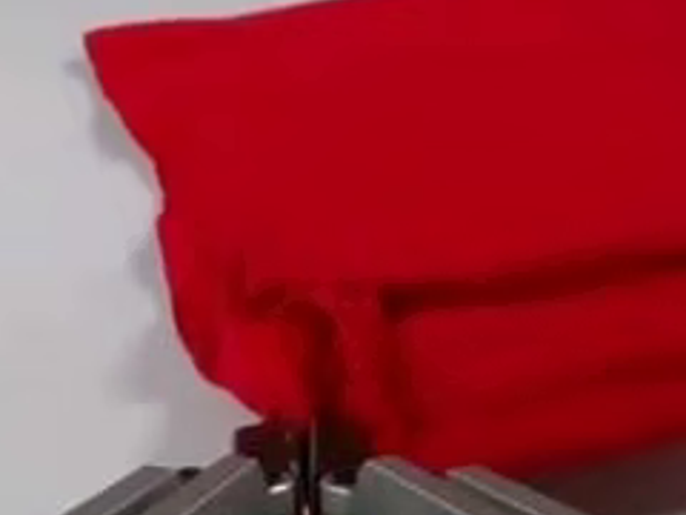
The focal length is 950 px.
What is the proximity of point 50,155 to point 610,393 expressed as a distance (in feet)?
0.78

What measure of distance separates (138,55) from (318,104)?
0.304 ft

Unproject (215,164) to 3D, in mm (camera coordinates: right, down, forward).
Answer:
(-48, -35, 350)

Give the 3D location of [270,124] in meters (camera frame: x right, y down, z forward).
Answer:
(-0.030, -0.053, 0.373)

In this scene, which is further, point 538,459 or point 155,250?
point 155,250

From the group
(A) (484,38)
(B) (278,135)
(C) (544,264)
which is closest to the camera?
(C) (544,264)

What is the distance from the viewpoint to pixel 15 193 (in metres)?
0.36

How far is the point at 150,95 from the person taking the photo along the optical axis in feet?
1.29

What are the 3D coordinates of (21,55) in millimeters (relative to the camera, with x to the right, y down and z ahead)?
(-160, -100, 449)

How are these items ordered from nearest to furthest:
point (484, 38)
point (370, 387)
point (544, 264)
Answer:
point (370, 387) → point (544, 264) → point (484, 38)

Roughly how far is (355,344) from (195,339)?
1.97 inches

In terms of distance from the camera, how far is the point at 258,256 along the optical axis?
300 mm

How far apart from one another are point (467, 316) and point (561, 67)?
0.17m

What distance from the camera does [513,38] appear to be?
0.43 metres

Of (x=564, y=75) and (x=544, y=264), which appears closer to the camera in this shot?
(x=544, y=264)

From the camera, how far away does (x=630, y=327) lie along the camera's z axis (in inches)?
11.09

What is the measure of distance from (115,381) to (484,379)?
0.11 meters

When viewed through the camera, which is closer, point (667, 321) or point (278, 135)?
point (667, 321)

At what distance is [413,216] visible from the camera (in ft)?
1.05

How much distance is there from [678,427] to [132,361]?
0.16m

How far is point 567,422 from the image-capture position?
10.80 inches

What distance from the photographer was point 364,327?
0.888 feet

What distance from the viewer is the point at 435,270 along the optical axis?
0.29 meters
